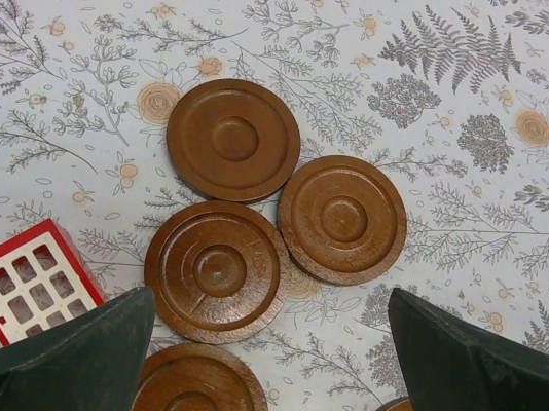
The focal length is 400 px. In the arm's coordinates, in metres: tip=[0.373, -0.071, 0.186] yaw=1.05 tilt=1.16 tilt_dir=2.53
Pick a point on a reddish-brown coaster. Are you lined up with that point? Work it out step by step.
Reddish-brown coaster: at (232, 133)
Where the gripper would land, going straight down: (232, 330)
Offset right in the image ≈ -0.006 m
Offset up in the image ≈ 0.160 m
Image right, in the arm's axes = (cos(yaw), sin(yaw)) = (cos(1.05), sin(1.05)) = (0.498, 0.867)
Image up, in the arm's axes = (-sin(yaw), cos(yaw)) = (-0.867, 0.498)
Move = offset right × image right + offset up × image up = -0.006 × (0.498, 0.867) + 0.160 × (-0.867, 0.498) = (-0.142, 0.074) m
New position = tip + move = (0.373, -0.071) + (-0.142, 0.074) = (0.231, 0.003) m
Length of the move = √((-0.142)² + 0.074²) = 0.160 m
Lined up (within 0.02 m)? 0.160 ≥ 0.02, so no
